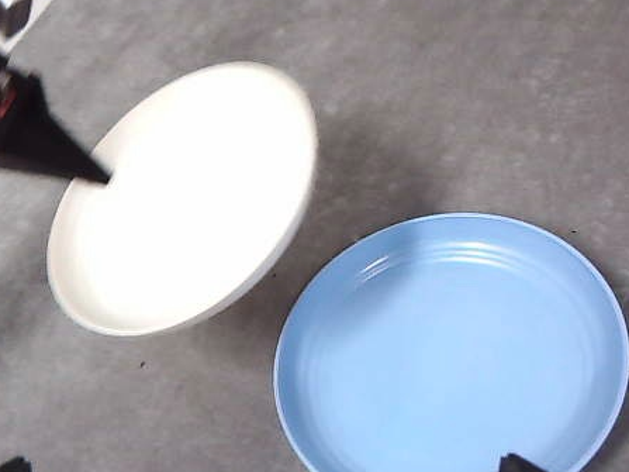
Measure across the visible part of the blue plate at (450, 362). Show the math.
Real size ~ 19.6 cm
Opposite edges: (293, 449), (608, 285)
Size in pixels = sqrt((608 - 293)**2 + (449 - 285)**2) = 355 px
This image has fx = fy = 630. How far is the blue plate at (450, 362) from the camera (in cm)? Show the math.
Distance = focal length * real size / size in pixels = 630 * 19.6 / 355 = 34.8 cm
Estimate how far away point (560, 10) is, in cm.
49.3
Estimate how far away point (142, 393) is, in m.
0.468
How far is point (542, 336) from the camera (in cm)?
37.1
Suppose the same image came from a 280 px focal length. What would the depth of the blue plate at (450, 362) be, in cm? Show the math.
Distance = focal length * real size / size in pixels = 280 * 19.6 / 355 = 15.5 cm
